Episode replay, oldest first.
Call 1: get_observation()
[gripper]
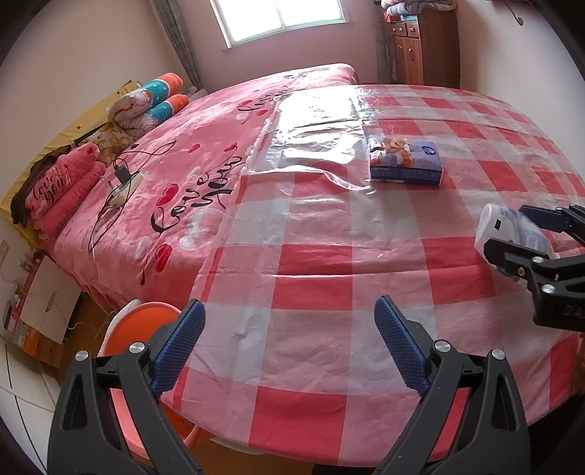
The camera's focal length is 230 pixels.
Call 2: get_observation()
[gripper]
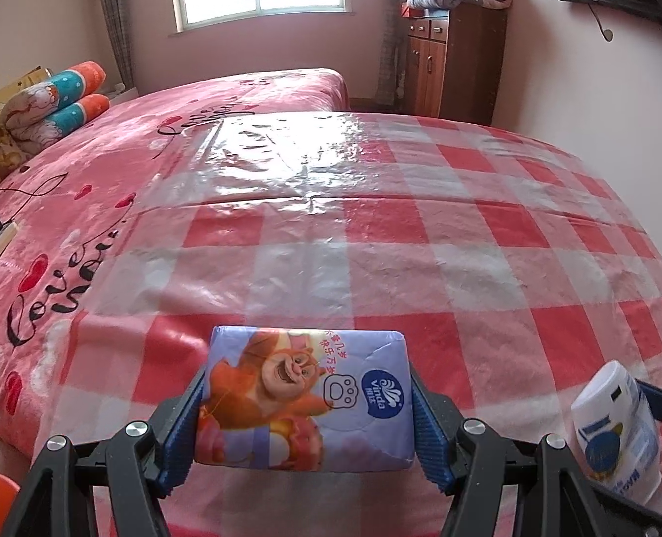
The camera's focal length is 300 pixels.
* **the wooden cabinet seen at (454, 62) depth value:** 109.4 cm.
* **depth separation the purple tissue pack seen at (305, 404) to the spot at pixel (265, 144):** 20.6 cm.
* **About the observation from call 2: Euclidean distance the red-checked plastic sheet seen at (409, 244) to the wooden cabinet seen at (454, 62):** 142.7 cm.
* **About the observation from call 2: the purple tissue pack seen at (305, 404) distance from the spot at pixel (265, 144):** 27.5 cm.
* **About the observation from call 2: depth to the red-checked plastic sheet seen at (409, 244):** 19.1 cm.
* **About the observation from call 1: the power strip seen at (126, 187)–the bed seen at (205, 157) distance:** 34.0 cm.
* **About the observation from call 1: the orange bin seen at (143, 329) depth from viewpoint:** 27.0 cm.
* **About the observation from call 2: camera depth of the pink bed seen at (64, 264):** 32.9 cm.
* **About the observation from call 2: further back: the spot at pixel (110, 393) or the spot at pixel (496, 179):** The spot at pixel (496, 179).
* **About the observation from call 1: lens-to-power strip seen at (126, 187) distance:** 63.0 cm.
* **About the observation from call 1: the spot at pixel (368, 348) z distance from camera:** 11.7 cm.
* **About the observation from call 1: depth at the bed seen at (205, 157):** 59.2 cm.
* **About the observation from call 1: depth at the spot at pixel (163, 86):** 132.9 cm.
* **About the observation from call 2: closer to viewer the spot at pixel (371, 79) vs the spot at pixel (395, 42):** The spot at pixel (395, 42).
